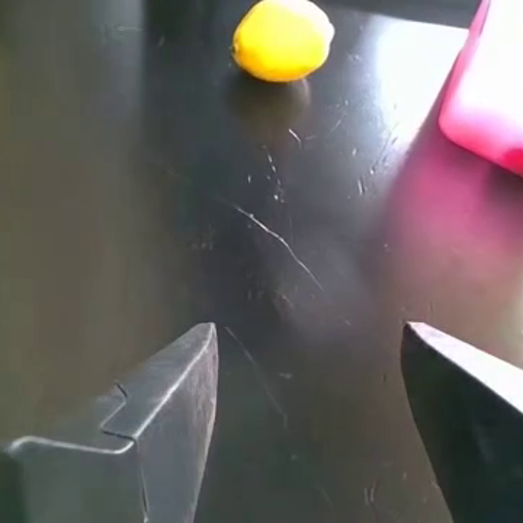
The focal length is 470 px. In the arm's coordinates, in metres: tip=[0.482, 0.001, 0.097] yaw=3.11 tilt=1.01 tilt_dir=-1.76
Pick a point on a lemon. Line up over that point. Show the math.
Lemon: at (284, 35)
Spot straight below the gripper: (241, 453)
Error right in the image ≈ 0.008 m
Error up in the image ≈ 0.232 m
Image right, in the arm's axes = (cos(yaw), sin(yaw)) = (cos(3.11), sin(3.11)) = (-1.000, 0.032)
Image up, in the arm's axes = (-sin(yaw), cos(yaw)) = (-0.032, -1.000)
Move = error right × image right + error up × image up = 0.008 × (-1.000, 0.032) + 0.232 × (-0.032, -1.000) = (-0.015, -0.232) m
Target = tip + move = (0.482, 0.001) + (-0.015, -0.232) = (0.467, -0.231) m
Length of the move = √((-0.015)² + (-0.232)²) = 0.232 m
Lined up to begin with (within 0.02 m)? 0.232 ≥ 0.02, so no
